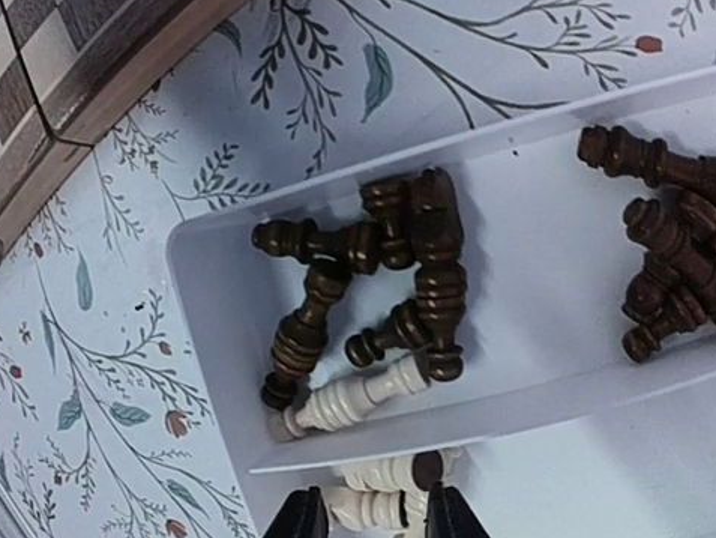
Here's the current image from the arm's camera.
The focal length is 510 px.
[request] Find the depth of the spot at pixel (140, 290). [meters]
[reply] Estimated at 0.20 m.
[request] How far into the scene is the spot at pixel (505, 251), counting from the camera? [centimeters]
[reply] It's about 16 cm away.
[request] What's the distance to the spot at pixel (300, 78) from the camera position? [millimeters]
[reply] The camera is 172 mm from the spot at pixel (300, 78).
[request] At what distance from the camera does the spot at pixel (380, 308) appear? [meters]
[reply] About 0.17 m from the camera.
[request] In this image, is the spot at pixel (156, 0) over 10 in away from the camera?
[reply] no
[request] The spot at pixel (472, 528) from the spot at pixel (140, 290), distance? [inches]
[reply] That's roughly 6 in.
